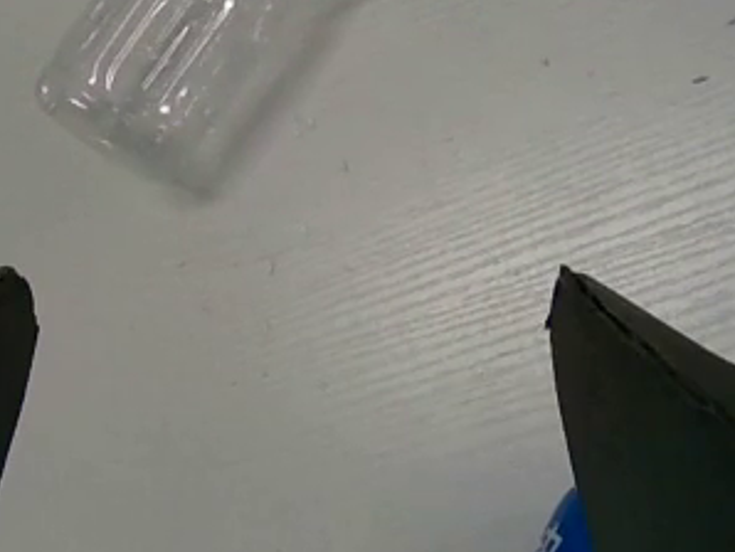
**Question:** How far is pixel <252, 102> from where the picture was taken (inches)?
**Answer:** About 14.8 in.

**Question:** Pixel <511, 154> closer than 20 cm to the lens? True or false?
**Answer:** False

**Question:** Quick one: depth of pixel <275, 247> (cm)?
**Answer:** Its depth is about 36.3 cm.

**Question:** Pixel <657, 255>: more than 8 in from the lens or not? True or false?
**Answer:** True

